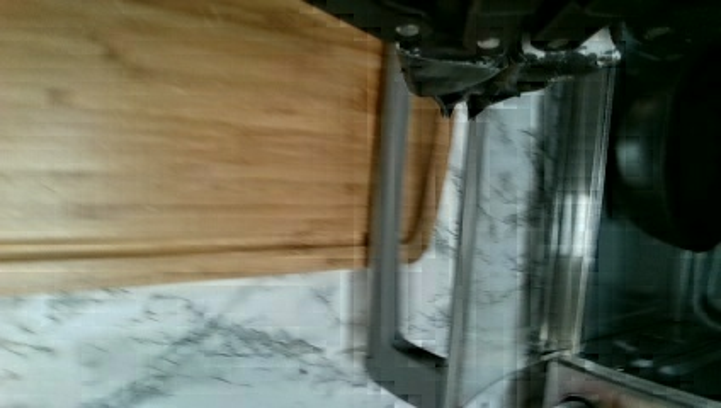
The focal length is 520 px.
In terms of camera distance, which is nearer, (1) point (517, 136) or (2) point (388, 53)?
(2) point (388, 53)

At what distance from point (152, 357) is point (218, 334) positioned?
1.43 inches

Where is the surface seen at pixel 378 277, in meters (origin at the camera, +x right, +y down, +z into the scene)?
(0.006, 0.049, 0.322)

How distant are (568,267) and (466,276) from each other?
15.9 centimetres

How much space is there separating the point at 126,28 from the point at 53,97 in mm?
45

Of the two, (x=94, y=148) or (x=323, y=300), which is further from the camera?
(x=323, y=300)

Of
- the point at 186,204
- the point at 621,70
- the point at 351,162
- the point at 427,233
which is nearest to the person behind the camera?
the point at 186,204

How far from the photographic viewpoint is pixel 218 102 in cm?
27.0

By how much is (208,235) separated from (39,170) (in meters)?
0.08

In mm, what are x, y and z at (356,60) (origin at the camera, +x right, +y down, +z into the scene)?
(-7, -83, 314)

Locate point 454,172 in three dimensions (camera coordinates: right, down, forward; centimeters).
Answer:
(6.5, -2.0, 39.5)

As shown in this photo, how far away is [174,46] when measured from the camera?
25.5 centimetres

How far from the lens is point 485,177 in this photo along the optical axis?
0.41m

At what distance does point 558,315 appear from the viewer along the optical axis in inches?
16.67

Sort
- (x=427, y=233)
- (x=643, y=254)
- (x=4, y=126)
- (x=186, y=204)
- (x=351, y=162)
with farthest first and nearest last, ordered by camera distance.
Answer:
(x=643, y=254)
(x=427, y=233)
(x=351, y=162)
(x=186, y=204)
(x=4, y=126)

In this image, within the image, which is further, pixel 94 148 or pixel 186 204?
pixel 186 204

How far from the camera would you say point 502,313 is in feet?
1.45

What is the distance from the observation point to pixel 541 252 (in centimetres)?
45.7

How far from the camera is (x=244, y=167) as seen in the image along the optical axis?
0.918ft

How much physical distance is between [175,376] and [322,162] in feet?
0.47

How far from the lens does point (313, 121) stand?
301 mm

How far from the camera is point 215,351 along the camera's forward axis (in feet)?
0.98

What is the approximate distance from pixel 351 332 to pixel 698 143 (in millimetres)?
288
